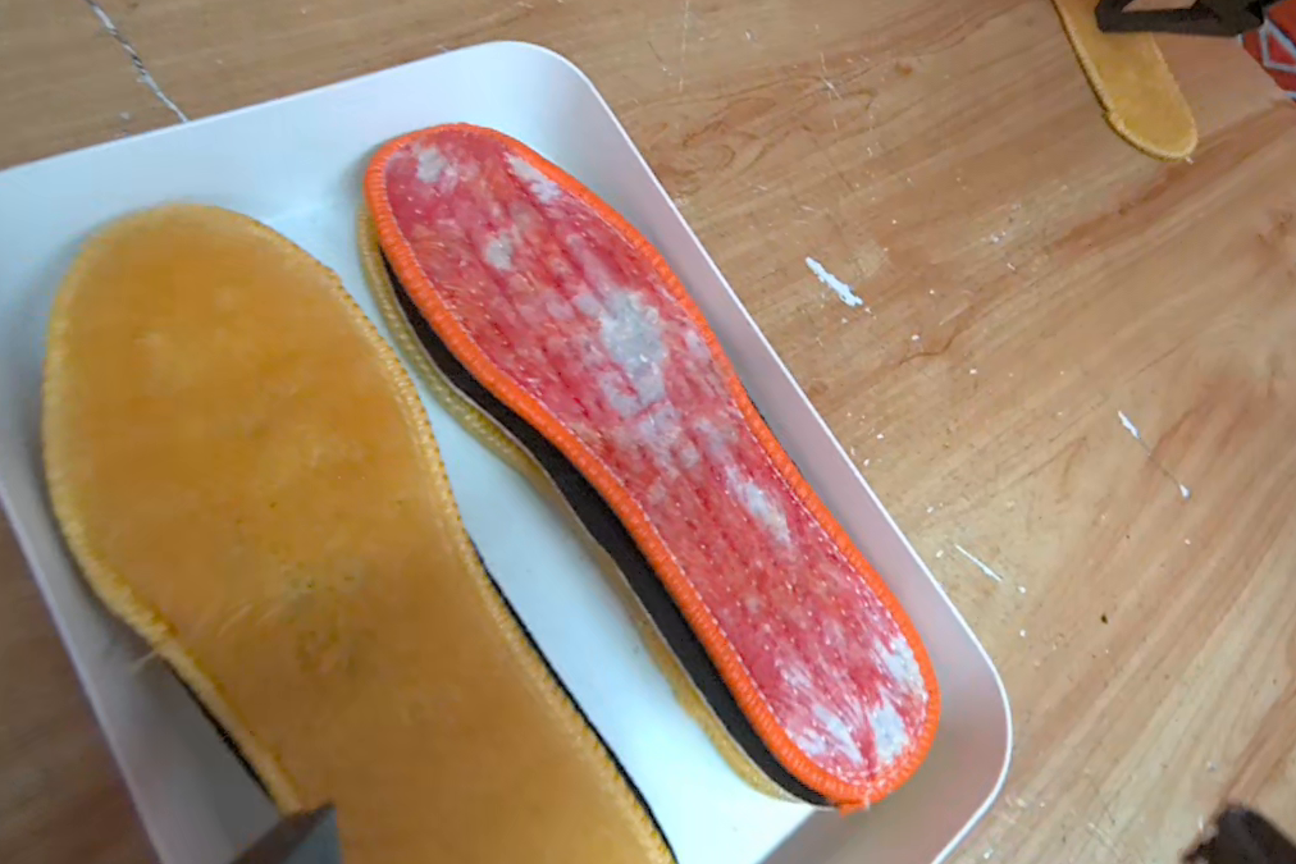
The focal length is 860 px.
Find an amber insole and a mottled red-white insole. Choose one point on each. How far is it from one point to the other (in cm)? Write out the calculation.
Amber insole: at (247, 487), depth ≈ 20.7 cm
Mottled red-white insole: at (546, 295), depth ≈ 26.8 cm
Offset across the image ≈ 7.4 cm
Depth offset = 26.8 - 20.7 = 6.1 cm
Total distance = √(offset across the image² + depth offset²) = √(7.4² + 6.1²) = 9.6 cm
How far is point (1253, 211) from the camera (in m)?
0.463
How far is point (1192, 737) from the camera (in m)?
0.308
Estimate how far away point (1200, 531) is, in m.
0.351
